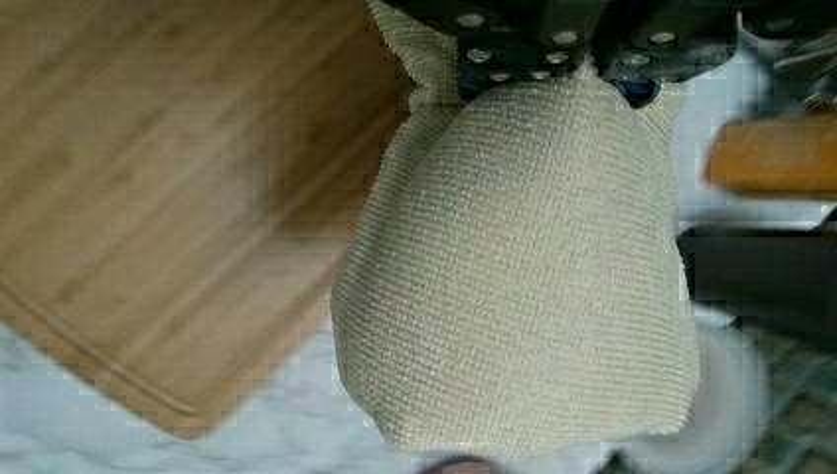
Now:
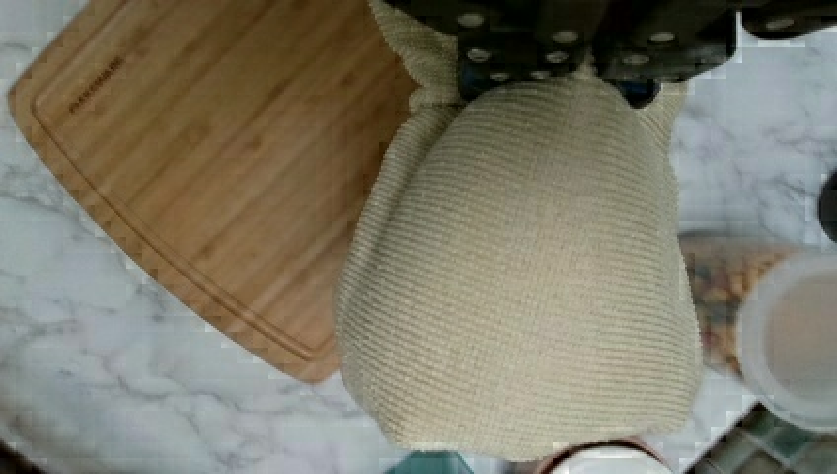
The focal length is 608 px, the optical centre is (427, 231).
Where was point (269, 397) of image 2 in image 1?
[142, 451]
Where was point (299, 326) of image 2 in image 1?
[177, 378]
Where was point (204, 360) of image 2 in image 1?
[65, 414]
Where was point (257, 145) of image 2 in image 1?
[130, 177]
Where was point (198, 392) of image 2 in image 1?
[58, 449]
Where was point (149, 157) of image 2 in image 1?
out of view
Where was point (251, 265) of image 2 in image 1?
[122, 309]
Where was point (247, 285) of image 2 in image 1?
[117, 331]
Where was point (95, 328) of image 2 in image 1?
out of view
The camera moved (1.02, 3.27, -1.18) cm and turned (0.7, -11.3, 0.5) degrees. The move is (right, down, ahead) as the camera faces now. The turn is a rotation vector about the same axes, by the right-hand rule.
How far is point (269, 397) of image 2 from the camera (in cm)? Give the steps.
Same point in image 1: (142, 451)
Lens distortion: small
Without the rotation = (142, 451) rotated by (-0.7, 11.3, -0.5) degrees = (278, 446)
Disparity in y = 446 - 397 = 49 px
Pixels from centre = 446 - 231 = 215 px
Depth = (focal length * move down - pixels from centre * move ahead) / disparity = (608 * 3.27 - 215 * (-1.18)) / 49 = (1988.16 - (-253.7)) / 49 = 2241.86 / 49 = 45.8 cm
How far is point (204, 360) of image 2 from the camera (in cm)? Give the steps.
Same point in image 1: (65, 414)
Lens distortion: small
Without the rotation = (65, 414) rotated by (-0.7, 11.3, -0.5) degrees = (213, 408)
Disparity in y = 408 - 360 = 48 px
Pixels from centre = 408 - 231 = 177 px
Depth = (focal length * move down - pixels from centre * move ahead) / disparity = (608 * 3.27 - 177 * (-1.18)) / 48 = (1988.16 - (-208.86)) / 48 = 2197.02 / 48 = 45.8 cm
